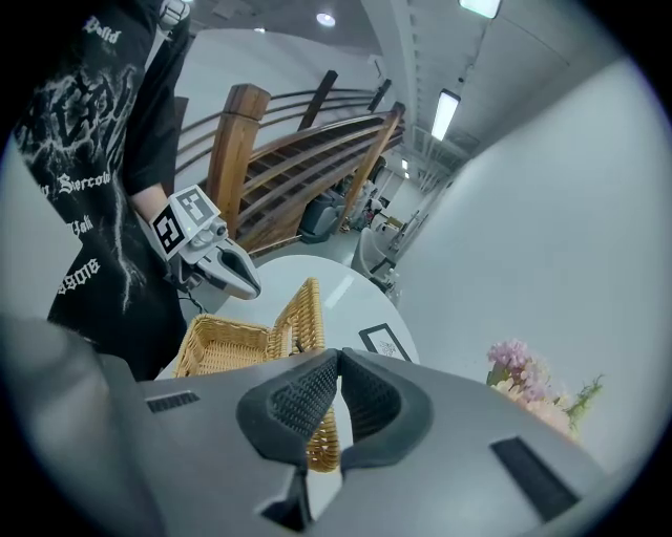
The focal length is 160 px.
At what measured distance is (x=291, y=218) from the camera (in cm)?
170.4

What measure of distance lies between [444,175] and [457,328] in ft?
13.912

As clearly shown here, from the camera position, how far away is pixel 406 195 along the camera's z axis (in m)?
3.779

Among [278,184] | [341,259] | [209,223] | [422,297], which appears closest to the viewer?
[209,223]

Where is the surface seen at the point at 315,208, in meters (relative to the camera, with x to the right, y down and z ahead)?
(-0.327, -0.817, 1.948)

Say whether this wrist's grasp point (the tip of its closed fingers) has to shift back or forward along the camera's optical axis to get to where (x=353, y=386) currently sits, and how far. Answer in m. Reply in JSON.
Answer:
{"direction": "back", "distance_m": 0.019}

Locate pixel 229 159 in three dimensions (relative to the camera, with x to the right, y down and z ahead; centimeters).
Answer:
(-55.0, -55.3, 59.6)

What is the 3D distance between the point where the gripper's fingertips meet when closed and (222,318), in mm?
198

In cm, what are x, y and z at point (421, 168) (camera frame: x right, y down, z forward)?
(200.2, -258.6, 332.2)

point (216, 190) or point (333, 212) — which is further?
point (333, 212)

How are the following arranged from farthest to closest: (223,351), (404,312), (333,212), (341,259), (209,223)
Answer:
(341,259) → (333,212) → (404,312) → (223,351) → (209,223)

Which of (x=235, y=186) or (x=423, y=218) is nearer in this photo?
(x=235, y=186)

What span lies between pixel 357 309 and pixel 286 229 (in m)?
1.567

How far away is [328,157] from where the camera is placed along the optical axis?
56.11 inches

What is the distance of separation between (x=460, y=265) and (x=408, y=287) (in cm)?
60.1

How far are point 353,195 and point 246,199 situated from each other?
1.970 m

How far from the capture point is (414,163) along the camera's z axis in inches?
130.87

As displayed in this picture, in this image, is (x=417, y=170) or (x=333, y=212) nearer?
(x=333, y=212)

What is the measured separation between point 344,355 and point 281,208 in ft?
5.300

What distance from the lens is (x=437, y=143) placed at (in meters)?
2.289

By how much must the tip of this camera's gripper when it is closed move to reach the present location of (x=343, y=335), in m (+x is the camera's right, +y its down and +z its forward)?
(0.014, 0.111, 0.291)

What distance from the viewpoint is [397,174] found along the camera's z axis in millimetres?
3626

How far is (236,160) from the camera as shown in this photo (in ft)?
2.083

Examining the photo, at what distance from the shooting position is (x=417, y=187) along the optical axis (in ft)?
11.748

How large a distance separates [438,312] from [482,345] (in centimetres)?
33.6

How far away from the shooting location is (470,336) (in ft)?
1.245

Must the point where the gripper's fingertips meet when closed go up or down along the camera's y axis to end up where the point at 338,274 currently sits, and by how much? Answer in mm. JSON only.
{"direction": "up", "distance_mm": 44}
